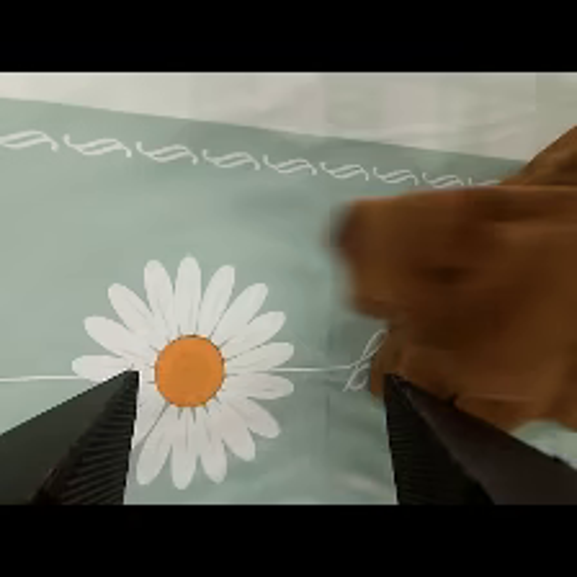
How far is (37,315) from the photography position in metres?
0.291

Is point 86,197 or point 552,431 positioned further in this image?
point 552,431

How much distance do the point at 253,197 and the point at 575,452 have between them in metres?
0.292

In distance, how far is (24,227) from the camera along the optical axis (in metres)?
0.289

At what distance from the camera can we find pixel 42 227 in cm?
29.2

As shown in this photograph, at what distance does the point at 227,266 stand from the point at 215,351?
0.045 metres

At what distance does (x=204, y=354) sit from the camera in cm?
32.3

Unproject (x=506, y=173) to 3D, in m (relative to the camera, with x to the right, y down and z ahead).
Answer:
(0.153, -0.081, 0.400)

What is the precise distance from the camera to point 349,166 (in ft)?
1.164

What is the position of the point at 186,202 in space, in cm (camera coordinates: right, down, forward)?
(-4.2, -5.0, 31.8)

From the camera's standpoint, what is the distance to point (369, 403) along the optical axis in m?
0.364

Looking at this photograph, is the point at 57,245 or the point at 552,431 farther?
the point at 552,431

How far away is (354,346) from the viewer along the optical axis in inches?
14.12

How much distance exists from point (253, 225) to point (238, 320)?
0.052 m

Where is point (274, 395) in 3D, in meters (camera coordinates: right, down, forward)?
(0.003, 0.053, 0.340)

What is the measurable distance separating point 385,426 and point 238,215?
153 millimetres

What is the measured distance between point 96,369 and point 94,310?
0.095 feet

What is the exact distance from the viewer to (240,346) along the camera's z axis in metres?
0.331

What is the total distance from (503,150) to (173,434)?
0.271 meters

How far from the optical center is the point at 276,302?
0.339m
